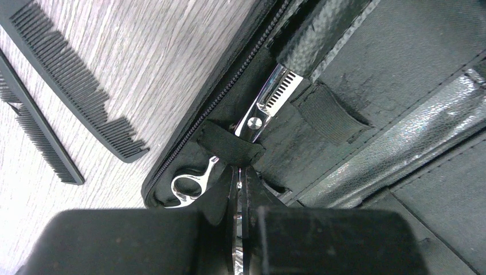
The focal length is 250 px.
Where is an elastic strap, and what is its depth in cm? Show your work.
Pixel: (229, 146)
Edges: (200, 134), (256, 160)
Apparent size = sqrt((256 - 200)^2 + (160 - 134)^2) = 62 px
Physical size ≈ 3.6 cm
Distance = focal length * physical size / apparent size = 250 * 3.6 / 62 = 14.5 cm
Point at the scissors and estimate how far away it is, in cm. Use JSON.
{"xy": [259, 109], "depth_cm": 12.7}
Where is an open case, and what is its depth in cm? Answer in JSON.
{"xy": [401, 80], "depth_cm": 11.4}
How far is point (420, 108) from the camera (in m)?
0.120
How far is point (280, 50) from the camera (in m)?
0.109
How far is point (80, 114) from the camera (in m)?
0.175
